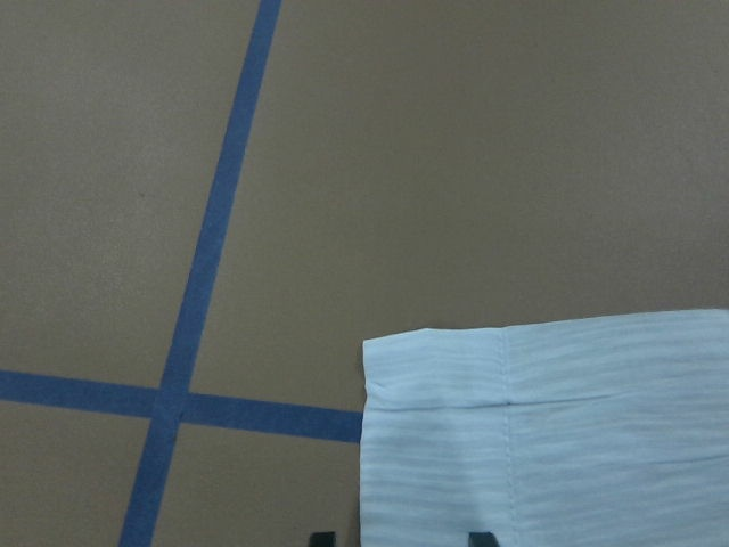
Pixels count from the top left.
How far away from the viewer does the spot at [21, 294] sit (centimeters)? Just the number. 19.3
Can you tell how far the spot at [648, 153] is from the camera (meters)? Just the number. 0.214
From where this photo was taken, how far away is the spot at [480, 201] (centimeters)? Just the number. 20.6
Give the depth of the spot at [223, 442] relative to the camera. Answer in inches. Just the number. 6.8
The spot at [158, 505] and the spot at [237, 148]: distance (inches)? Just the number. 5.3
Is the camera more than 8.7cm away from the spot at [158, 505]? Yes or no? Yes.
